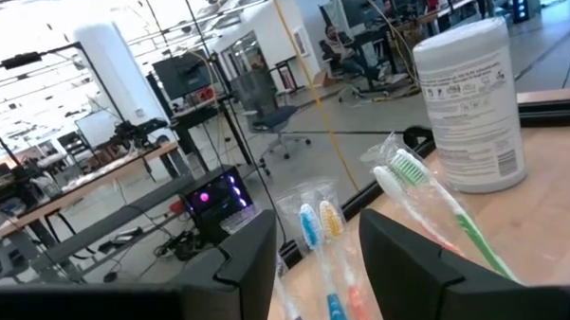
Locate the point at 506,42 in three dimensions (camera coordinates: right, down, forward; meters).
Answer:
(0.256, -0.136, 0.351)

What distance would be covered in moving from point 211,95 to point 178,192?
118.9 centimetres

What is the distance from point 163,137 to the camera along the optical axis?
2.729 metres

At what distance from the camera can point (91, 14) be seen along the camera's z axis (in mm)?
4375

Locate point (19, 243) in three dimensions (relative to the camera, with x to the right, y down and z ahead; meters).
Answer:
(-1.761, 0.557, 2.024)

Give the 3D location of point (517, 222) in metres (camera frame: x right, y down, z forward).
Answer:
(0.265, 0.072, 0.342)

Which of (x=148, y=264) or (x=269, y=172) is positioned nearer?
(x=148, y=264)

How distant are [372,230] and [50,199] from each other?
2.722 meters

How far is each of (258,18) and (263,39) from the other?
0.385 meters

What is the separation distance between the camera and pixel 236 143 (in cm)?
354.2

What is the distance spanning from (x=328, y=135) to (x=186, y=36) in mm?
3039

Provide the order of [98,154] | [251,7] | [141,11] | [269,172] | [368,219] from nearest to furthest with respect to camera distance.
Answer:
[368,219], [98,154], [269,172], [141,11], [251,7]

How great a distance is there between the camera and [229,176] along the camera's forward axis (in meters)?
2.459

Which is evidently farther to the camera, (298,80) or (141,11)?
(298,80)

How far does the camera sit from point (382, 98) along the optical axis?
4241 mm

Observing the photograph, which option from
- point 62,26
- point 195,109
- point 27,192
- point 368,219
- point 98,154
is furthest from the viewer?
point 62,26

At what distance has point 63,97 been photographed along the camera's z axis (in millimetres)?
4014

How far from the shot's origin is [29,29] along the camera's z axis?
400.3cm

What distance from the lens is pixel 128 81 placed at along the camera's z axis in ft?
15.281

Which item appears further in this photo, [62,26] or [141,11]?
[141,11]

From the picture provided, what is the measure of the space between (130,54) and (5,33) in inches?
54.97

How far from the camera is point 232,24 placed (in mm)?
5880

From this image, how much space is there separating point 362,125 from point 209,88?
1802 millimetres
